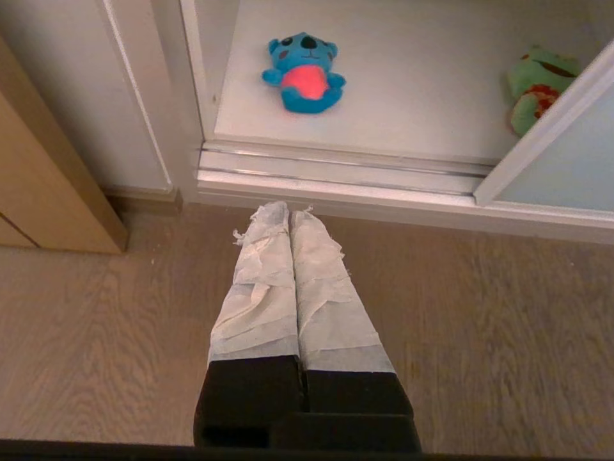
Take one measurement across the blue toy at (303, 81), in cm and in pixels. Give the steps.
Real span ≈ 15.0 cm
Edges: (293, 36), (311, 113)
Span in the image = √((311 − 293)² + (113 − 36)²) = 79 px
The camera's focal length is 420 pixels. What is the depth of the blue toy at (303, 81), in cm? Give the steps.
Depth = focal length × real span ÷ span in the image = 420 × 15.0 ÷ 79 = 79.7 cm
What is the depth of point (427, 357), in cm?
65.4
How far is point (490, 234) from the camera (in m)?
0.748
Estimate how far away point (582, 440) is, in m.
0.602
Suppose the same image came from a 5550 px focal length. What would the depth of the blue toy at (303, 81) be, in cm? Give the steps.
Depth = focal length × real span ÷ span in the image = 5550 × 15.0 ÷ 79 = 1053.8 cm
